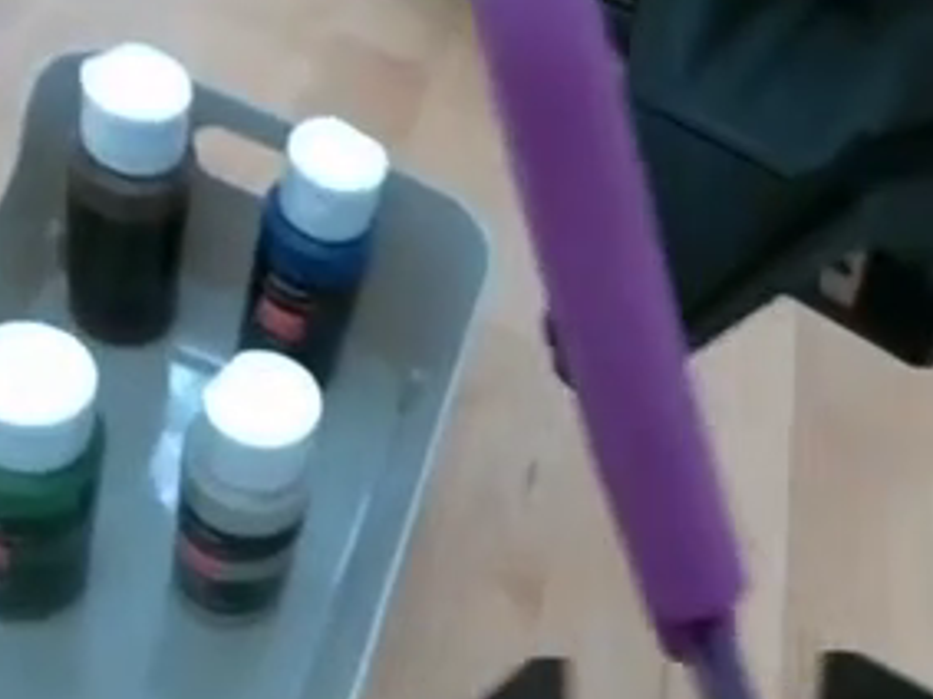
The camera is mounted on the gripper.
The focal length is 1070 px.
- Would you mind estimating how wide the white cap at (133, 80) is?
- To grasp the white cap at (133, 80), the gripper must open about 2.7 cm.
- Depth-wise, which is further back, the paint bottle at (31, 436) or the white cap at (133, 80)?
- Looking at the paint bottle at (31, 436) and the white cap at (133, 80), the one further back is the white cap.
